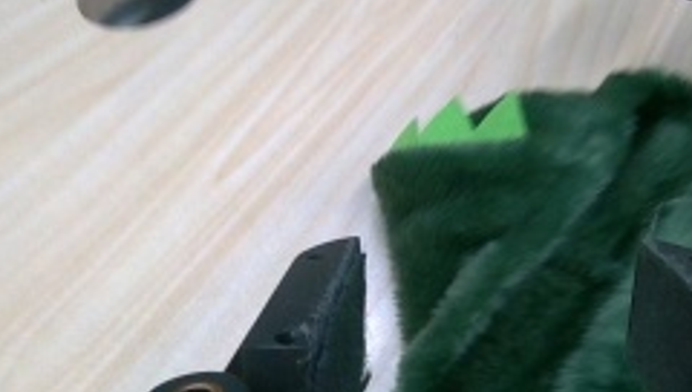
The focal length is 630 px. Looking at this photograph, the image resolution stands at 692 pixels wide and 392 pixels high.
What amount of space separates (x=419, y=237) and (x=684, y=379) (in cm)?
9.4

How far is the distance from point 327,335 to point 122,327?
126mm

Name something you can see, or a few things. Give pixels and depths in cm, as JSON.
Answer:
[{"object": "dark green furry plush cloth", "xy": [569, 332], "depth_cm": 14.3}]

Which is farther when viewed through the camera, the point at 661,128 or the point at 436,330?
the point at 661,128

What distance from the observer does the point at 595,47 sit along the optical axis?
9.29 inches

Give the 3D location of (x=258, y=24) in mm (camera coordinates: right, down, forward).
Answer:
(-33, -68, 263)

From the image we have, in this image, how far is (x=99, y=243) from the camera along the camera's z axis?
20.7cm

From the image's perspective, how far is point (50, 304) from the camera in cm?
19.6

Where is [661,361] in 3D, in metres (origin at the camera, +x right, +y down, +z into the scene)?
(0.045, 0.024, 0.083)

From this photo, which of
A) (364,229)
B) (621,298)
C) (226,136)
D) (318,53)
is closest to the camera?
(621,298)

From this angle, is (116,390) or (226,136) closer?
(116,390)

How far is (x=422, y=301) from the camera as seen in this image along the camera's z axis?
6.44 inches

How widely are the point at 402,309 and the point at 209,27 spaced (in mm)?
153

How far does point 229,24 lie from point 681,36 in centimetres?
18.0

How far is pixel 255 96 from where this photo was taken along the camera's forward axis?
239 mm

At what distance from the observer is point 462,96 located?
22.8 cm

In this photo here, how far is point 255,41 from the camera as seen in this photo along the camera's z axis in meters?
0.257

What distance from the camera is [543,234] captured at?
0.486 feet
